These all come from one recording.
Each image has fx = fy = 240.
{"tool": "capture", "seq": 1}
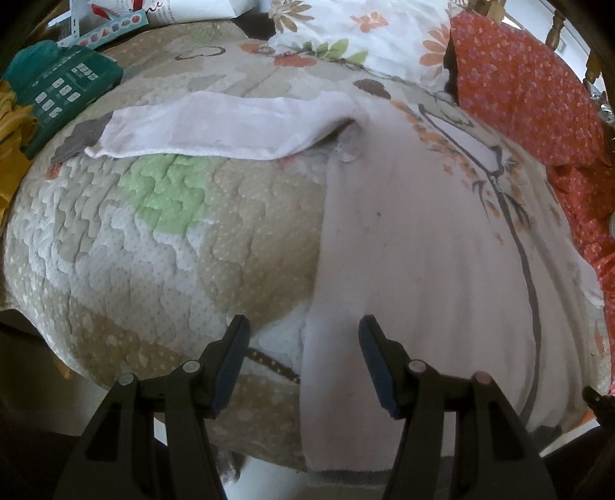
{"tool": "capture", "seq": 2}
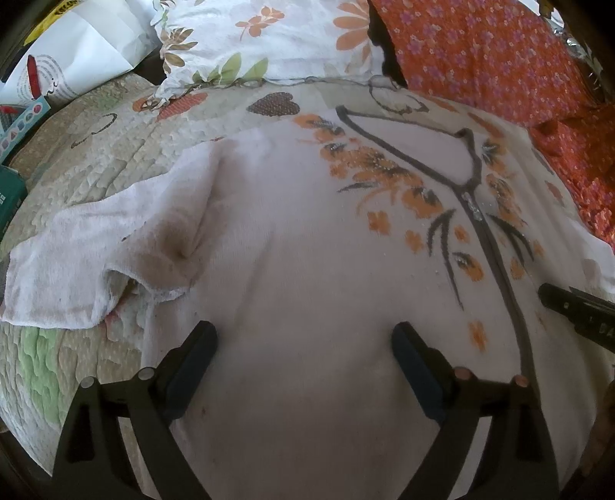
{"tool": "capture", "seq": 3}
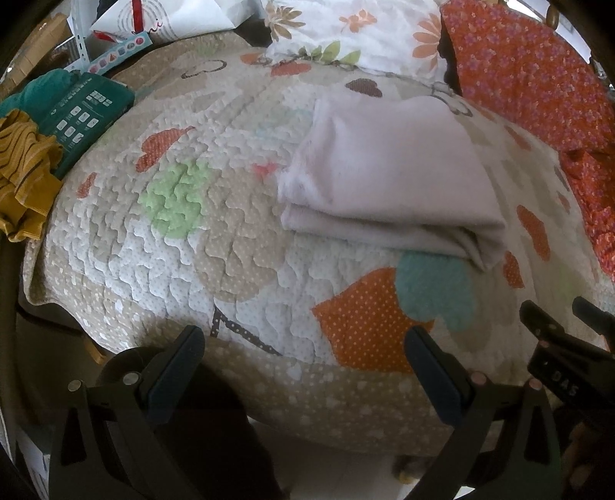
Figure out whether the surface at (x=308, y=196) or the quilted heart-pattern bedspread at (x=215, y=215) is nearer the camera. The surface at (x=308, y=196).
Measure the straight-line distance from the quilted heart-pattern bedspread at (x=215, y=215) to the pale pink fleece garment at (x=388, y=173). About 0.156 m.
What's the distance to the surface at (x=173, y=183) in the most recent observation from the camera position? About 0.216 m.
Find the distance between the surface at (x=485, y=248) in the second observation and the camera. About 0.141 m.
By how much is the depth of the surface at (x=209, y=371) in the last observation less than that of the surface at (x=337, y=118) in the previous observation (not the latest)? 0.064 m.
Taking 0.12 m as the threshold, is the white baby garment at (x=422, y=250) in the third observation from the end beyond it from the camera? Yes.
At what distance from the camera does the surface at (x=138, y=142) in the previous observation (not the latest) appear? About 0.230 m.
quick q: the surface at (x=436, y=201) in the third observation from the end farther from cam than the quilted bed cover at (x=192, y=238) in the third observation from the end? Yes.
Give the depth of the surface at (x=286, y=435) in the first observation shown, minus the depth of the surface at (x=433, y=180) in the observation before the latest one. -0.064 m.
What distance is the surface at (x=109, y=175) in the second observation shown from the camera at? About 0.191 m.
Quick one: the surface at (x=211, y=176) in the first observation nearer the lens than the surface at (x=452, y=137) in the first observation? Yes.
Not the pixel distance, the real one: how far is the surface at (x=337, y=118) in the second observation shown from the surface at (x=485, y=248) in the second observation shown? About 0.208 m.
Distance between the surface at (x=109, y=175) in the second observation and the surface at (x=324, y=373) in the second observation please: About 0.292 m.
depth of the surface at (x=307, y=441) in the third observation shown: About 0.164 m.
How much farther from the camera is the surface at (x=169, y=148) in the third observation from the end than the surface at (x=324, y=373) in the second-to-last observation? 0.064 m.
